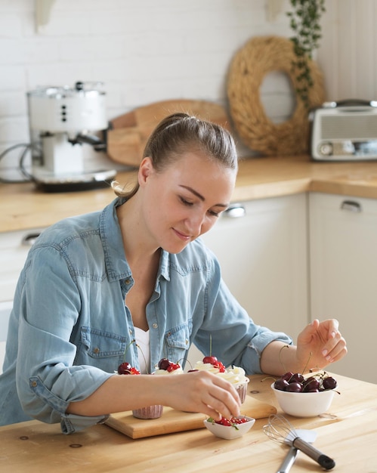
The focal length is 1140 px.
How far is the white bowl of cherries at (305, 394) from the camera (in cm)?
176.4
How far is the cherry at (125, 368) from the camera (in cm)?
178.6
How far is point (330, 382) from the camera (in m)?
1.77
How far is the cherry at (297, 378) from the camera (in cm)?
180.0
